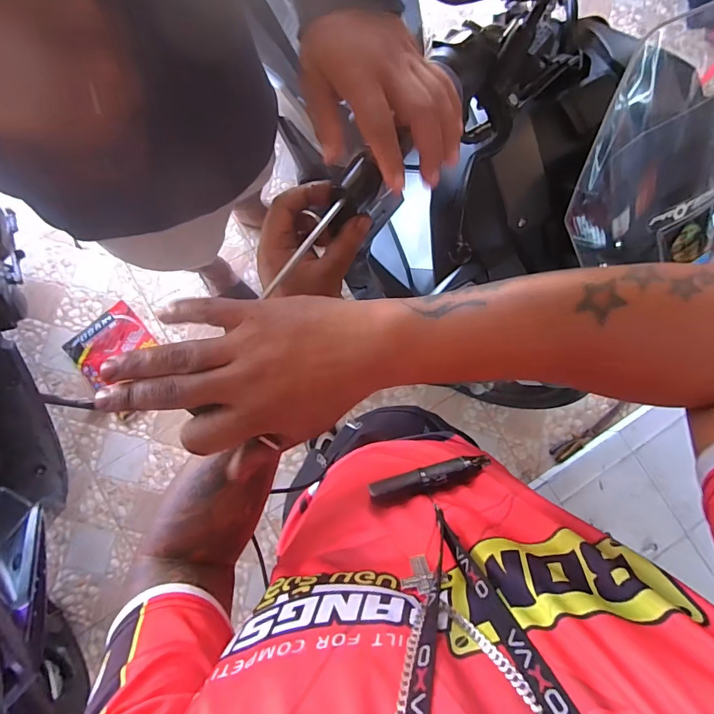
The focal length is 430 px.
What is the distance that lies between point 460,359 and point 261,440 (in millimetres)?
141

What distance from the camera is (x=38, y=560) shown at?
3.074 ft

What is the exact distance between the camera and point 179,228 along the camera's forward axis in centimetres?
85.5

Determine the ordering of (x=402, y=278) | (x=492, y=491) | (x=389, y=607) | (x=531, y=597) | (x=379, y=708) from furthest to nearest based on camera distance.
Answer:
(x=402, y=278) > (x=492, y=491) > (x=389, y=607) > (x=531, y=597) > (x=379, y=708)

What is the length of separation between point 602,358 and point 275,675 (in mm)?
251

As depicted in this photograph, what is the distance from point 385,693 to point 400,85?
0.377m

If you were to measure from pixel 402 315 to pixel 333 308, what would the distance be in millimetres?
44

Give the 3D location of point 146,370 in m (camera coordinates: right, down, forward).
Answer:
(-0.125, 0.007, 0.259)

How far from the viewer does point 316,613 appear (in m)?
0.278

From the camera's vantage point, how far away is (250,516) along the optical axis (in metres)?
0.397

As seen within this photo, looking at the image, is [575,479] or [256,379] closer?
[256,379]

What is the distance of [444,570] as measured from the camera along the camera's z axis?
12.51 inches

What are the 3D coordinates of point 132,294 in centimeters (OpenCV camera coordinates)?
(-75.7, -21.6, 145.6)

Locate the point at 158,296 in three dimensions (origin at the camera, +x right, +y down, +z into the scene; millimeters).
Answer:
(-671, -214, 1462)

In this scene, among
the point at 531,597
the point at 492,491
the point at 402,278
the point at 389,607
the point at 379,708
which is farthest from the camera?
the point at 402,278

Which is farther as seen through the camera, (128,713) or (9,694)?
(9,694)

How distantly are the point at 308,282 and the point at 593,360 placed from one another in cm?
21.0

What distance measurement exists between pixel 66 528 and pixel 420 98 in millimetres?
1578

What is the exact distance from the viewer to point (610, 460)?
138.6cm

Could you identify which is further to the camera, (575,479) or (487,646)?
(575,479)

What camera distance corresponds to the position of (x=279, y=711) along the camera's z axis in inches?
9.00

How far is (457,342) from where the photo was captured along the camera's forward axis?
0.254m

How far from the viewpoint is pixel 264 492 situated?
0.408 metres
